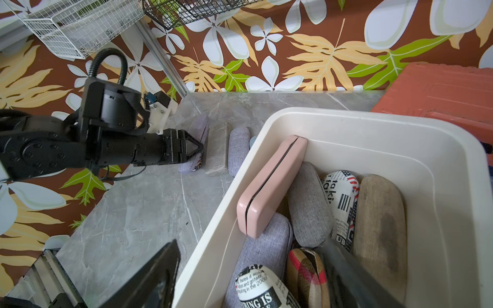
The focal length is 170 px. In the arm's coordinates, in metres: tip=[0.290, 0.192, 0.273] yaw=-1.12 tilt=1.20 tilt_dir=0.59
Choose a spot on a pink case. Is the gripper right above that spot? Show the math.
Pink case: pixel (269, 186)
Where the gripper would land: (282, 280)
Offset right in the picture ≈ 0.000 m
Offset up in the picture ≈ 0.089 m
Picture right, in the arm's axes = (cos(yaw), sin(yaw)) = (cos(-1.12), sin(-1.12)) = (0.436, -0.900)
Picture up, in the arm's axes = (-sin(yaw), cos(yaw)) = (0.900, 0.436)
Move = offset right * picture right + offset up * picture up = 0.000 * (0.436, -0.900) + 0.089 * (0.900, 0.436) = (0.080, 0.039) m
Goal = tip + move = (0.290, 0.192) + (0.080, 0.039) = (0.370, 0.231) m
Length of the move = sqrt(0.080^2 + 0.039^2) = 0.089 m
Lined up (within 0.02 m)? 0.089 >= 0.02, so no
